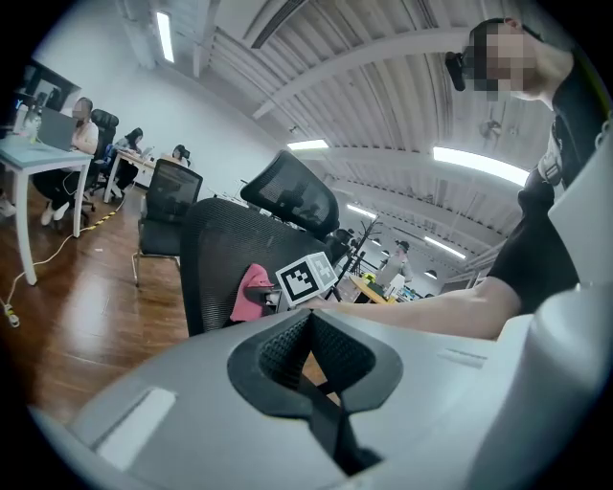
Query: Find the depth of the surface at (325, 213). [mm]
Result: 494 mm from the camera.
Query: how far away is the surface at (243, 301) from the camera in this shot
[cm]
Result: The surface at (243, 301) sits about 29.8 cm away.
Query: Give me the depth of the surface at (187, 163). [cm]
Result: 215.8 cm, roughly.
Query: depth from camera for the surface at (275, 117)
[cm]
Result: The depth is 271.3 cm.
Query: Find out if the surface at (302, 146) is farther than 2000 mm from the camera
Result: Yes
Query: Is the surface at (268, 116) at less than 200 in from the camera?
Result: Yes
